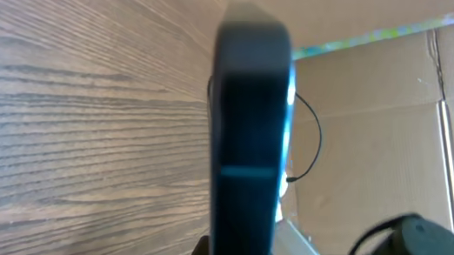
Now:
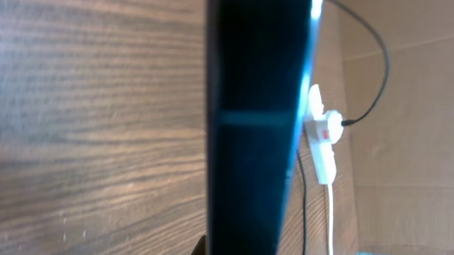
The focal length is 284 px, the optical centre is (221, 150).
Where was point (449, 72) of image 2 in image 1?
[371, 138]
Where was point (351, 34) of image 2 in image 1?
hidden
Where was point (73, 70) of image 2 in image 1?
[76, 144]
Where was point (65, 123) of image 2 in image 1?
[67, 187]
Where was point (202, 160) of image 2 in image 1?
[171, 214]
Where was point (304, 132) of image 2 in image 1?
hidden
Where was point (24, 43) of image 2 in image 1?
[44, 126]
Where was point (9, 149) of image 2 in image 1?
[24, 210]
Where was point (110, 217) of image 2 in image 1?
out of view
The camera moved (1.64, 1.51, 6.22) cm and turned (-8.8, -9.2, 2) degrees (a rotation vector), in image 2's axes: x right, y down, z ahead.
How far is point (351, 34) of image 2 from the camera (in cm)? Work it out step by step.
In image 1: hidden, so can't triangulate
Estimated depth ≈ 84.1 cm
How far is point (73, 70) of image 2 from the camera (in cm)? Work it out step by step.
In image 1: (76, 144)
Lens distortion: small
Without the rotation = (76, 144) rotated by (8.8, 9.2, -2) degrees = (127, 106)
Parallax in x = 127 − 73 = 54 px
Pixels from centre = 127 − 221 = -94 px
Depth = (focal length × move right − pixels from centre × move ahead) ÷ parallax = (284 × 1.64 − (-94) × 6.22) ÷ 54 = (465.76 − (-584.68)) ÷ 54 = 1050.44 ÷ 54 = 19.5 cm
